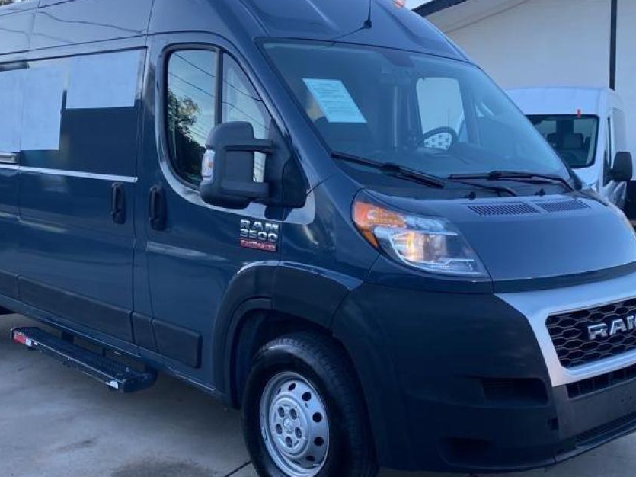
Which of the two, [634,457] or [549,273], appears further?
[634,457]

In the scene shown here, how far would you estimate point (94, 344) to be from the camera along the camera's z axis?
5.54 metres

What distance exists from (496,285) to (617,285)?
0.77m

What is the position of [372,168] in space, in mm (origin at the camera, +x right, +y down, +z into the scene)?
(254, -328, 3808)

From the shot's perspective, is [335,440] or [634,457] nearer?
[335,440]

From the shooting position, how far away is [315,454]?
152 inches

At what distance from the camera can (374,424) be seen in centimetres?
353

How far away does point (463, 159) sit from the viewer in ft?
14.1

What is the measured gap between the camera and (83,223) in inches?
206

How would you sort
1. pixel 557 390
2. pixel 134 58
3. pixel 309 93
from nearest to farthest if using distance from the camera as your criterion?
pixel 557 390, pixel 309 93, pixel 134 58

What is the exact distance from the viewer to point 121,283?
4.96 m

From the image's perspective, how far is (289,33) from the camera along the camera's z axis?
4255 mm

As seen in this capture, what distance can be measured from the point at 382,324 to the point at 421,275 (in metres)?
0.26

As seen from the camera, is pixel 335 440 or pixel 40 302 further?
pixel 40 302

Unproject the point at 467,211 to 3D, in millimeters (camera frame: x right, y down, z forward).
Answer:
(653, -119, 3602)

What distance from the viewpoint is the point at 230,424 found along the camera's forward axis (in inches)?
207

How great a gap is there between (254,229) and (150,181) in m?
0.96

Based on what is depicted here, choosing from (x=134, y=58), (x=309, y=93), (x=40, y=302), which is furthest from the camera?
(x=40, y=302)

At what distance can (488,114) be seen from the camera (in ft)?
15.8

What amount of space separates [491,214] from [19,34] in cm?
410

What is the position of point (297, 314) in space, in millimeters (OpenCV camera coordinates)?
(-94, 344, 3755)

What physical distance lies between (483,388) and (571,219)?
3.28ft

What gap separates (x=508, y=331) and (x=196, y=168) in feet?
6.36
